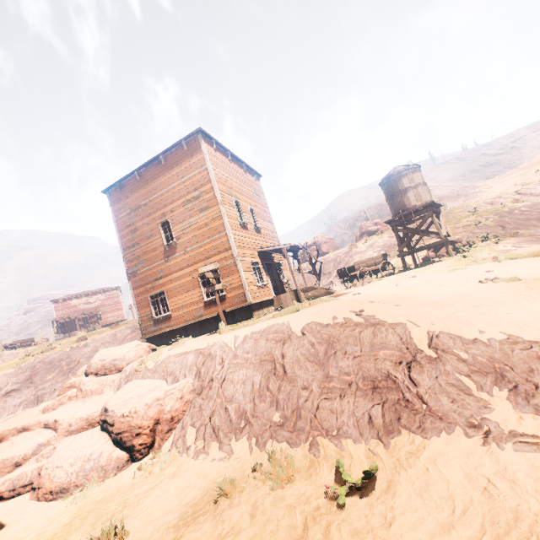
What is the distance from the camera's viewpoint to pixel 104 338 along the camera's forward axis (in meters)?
34.0

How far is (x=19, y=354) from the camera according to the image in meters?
36.8

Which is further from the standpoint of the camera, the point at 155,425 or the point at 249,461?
the point at 155,425

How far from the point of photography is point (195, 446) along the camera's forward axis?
21.6ft

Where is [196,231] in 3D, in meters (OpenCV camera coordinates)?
(-4.25, -2.21, 15.55)

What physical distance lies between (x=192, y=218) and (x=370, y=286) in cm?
1094

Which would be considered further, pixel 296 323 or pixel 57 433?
pixel 57 433

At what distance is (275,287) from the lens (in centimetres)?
2216

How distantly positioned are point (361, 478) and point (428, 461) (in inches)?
41.4

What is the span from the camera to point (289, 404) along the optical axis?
6.03 m

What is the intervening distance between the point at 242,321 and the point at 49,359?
3015 centimetres

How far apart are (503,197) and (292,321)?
37498mm

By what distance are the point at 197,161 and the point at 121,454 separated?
13.9m

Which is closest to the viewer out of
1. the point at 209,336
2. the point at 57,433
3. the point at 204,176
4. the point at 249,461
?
the point at 249,461

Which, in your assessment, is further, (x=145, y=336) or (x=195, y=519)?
(x=145, y=336)

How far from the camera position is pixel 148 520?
186 inches

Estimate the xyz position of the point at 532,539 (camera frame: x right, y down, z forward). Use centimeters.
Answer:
(257, 264, 264)

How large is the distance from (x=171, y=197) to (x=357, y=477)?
52.3 feet

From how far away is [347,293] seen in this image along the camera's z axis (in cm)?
1422

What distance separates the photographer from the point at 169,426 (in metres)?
7.31

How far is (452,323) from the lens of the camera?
5.70 metres

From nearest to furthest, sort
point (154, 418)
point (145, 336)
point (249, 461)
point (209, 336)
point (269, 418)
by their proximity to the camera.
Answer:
point (249, 461) < point (269, 418) < point (154, 418) < point (209, 336) < point (145, 336)

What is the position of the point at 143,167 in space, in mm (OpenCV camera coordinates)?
(-7981, -6443, 16969)
